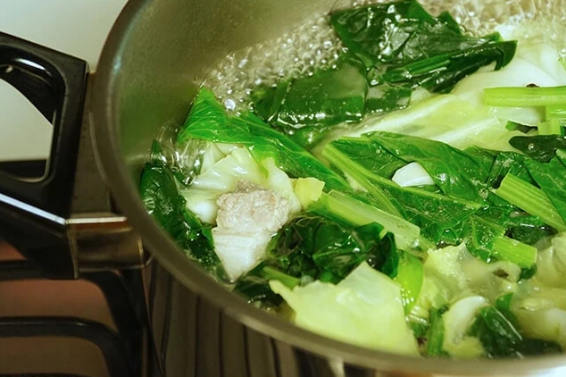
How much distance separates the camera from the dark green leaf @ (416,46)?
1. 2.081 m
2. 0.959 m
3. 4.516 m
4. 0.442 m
4. 0.442 m
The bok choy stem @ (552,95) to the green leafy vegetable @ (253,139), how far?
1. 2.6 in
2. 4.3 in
2. 4.3 in
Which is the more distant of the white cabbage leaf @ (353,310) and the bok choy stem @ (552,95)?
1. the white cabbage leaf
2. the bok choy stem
2. the bok choy stem
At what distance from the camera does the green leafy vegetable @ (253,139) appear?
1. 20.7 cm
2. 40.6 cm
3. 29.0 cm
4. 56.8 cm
2. 40.6 cm
